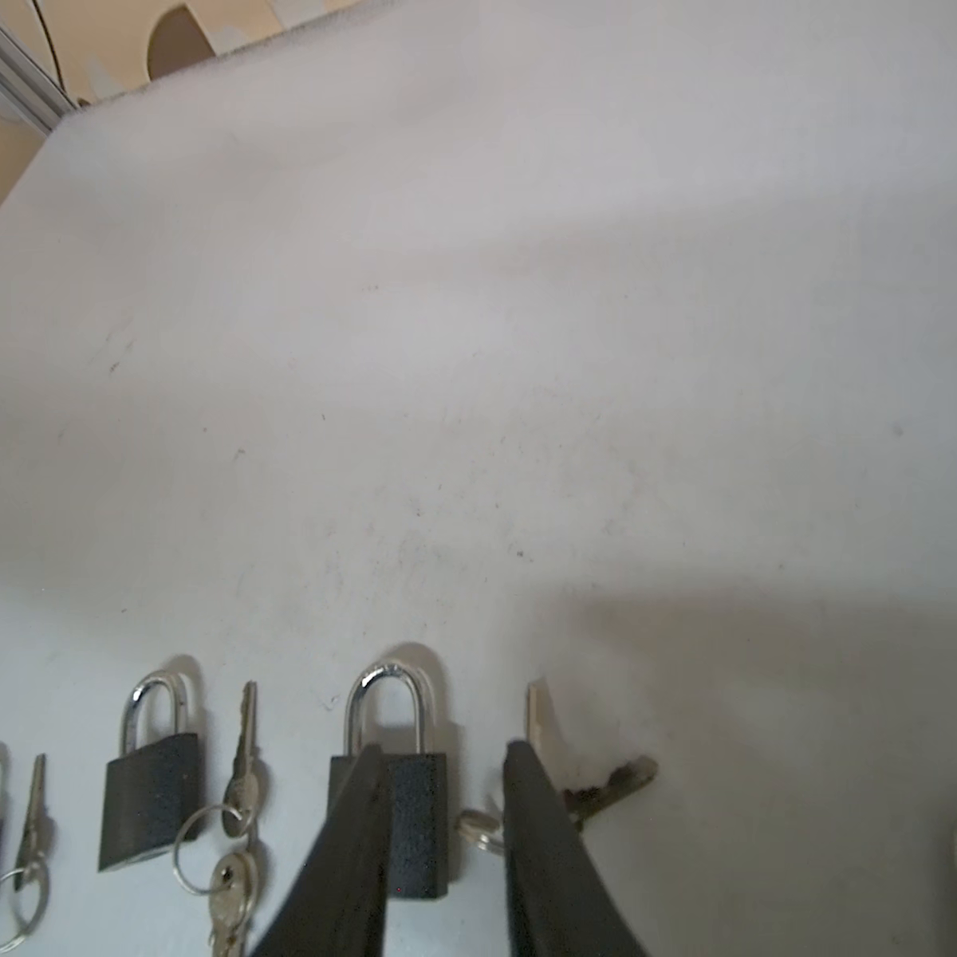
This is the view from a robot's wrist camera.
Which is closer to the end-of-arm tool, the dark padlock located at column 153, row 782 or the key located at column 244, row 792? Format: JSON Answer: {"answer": "key"}
